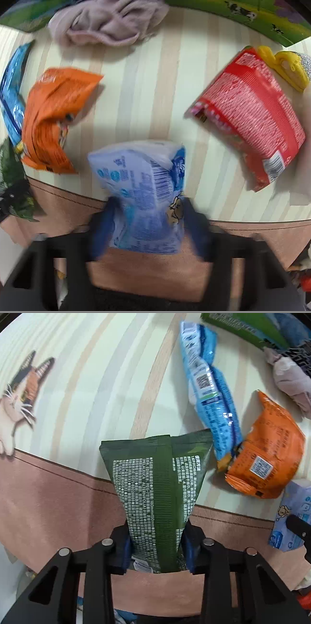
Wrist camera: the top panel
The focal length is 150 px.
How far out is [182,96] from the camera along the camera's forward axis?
92 millimetres

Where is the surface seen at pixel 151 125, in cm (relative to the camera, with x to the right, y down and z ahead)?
(-0.3, -2.0, 9.8)

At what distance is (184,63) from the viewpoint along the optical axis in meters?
0.086

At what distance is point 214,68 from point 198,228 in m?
0.104

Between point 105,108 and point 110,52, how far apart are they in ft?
0.148

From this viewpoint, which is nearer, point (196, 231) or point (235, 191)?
point (196, 231)

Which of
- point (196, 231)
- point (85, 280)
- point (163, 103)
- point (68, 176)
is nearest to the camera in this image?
point (85, 280)

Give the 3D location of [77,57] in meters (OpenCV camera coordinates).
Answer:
(-0.062, -0.082, 0.087)

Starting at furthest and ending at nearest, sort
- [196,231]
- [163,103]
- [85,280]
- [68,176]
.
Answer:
1. [68,176]
2. [163,103]
3. [196,231]
4. [85,280]

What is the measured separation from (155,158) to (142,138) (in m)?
0.030

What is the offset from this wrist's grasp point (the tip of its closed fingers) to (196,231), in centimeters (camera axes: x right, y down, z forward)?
(2.7, -0.1, -5.6)

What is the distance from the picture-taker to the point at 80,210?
0.122 metres

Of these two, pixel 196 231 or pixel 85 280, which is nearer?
pixel 85 280

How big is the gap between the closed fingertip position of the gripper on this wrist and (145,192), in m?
0.052

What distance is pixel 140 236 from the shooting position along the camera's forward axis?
0.093 metres

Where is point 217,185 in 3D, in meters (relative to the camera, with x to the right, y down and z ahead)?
(0.050, 0.023, 0.108)

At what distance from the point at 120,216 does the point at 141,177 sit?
1.52 inches

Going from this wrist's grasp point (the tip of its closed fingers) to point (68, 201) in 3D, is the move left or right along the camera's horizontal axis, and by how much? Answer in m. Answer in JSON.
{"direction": "left", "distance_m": 0.081}

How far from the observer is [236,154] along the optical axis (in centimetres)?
10.1

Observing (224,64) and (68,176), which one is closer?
(224,64)

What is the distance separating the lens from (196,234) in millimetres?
70

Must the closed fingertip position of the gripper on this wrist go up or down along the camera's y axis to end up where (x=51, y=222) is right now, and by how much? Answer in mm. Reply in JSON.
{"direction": "down", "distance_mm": 36}

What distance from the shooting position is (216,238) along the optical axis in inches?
2.39

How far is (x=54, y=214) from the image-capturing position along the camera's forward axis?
0.127 m

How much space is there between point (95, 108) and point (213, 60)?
0.092 m

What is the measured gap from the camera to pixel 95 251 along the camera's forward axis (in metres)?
0.058

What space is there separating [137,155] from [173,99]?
47 millimetres
